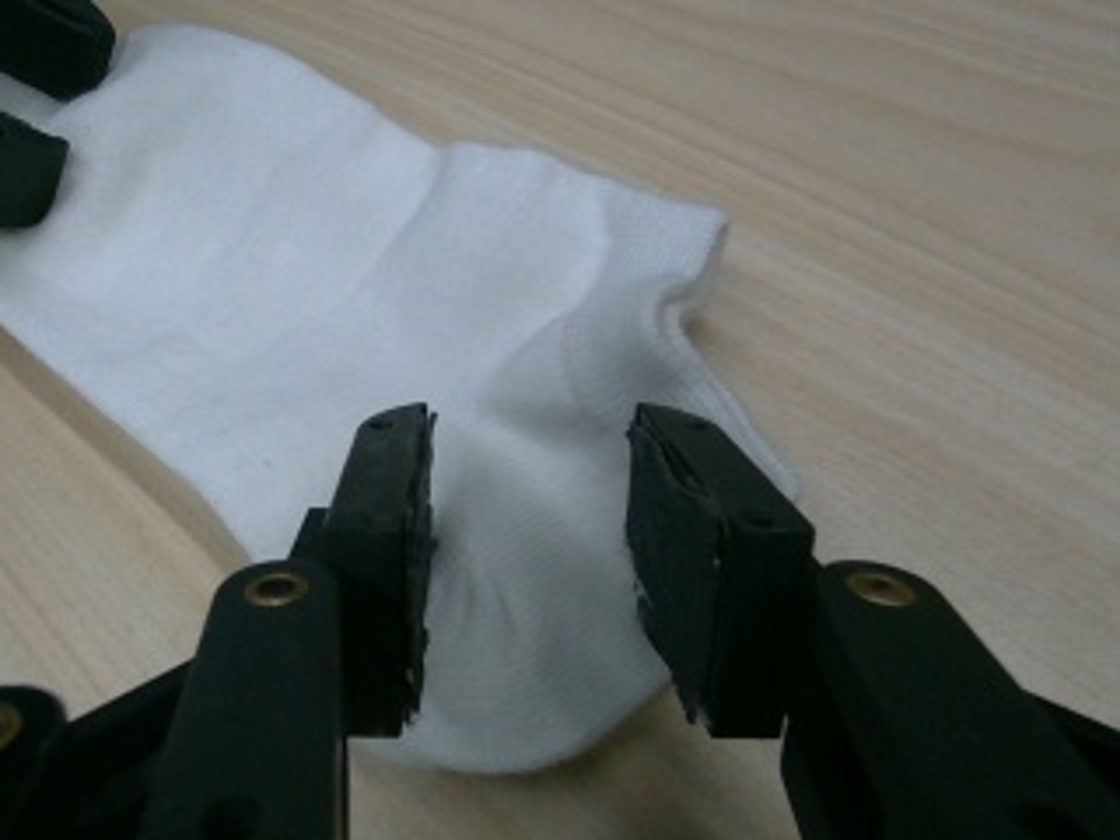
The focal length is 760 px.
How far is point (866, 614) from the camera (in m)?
0.063
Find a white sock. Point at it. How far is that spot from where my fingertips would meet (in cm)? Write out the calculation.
Where the fingertips would meet: at (524, 463), depth: about 11.2 cm
White sock: at (288, 271), depth: about 14.3 cm
Forward = object depth - fingertip depth = 14.3 - 11.2 = 3.1 cm
Right of the fingertips: about -4.2 cm
Down from the fingertips: about -3.4 cm
Distance = sqrt(forward^2 + right^2 + down^2) = sqrt(3.1^2 + (-4.2)^2 + (-3.4)^2) = 6.2 cm
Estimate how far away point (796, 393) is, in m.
0.123
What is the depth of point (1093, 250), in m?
0.128
